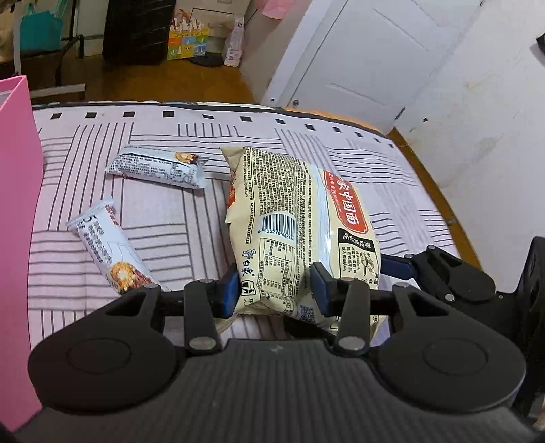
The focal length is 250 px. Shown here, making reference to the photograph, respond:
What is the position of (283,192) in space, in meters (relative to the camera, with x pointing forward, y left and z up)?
(0.181, -0.006, 0.013)

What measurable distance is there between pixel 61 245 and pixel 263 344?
0.201 m

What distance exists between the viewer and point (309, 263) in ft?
0.505

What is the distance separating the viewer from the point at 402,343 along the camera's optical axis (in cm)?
5.5

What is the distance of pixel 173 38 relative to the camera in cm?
110.2

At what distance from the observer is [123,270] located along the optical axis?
149 mm

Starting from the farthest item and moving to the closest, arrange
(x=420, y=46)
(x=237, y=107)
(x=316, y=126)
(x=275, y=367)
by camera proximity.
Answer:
(x=420, y=46) → (x=316, y=126) → (x=237, y=107) → (x=275, y=367)

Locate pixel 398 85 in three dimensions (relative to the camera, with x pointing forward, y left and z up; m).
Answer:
(1.278, -0.746, 0.753)

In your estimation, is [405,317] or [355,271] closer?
[405,317]

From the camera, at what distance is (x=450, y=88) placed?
1160 mm

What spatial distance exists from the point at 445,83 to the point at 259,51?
115.2 cm

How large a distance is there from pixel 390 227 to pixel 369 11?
1.113 meters

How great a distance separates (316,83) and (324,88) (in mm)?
56

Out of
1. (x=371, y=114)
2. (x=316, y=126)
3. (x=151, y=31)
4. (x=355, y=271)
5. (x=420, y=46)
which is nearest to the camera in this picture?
(x=355, y=271)

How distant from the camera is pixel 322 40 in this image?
3.151ft

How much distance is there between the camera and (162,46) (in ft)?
3.446

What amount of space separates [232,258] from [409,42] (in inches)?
57.69

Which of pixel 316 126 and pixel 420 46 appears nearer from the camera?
pixel 316 126

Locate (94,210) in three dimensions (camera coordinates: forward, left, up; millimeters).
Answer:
(165, 143, 0)

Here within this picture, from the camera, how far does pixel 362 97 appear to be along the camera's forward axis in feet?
4.299

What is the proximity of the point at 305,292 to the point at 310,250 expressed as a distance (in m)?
0.027

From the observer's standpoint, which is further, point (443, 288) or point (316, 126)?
point (316, 126)

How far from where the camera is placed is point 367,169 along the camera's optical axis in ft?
1.245
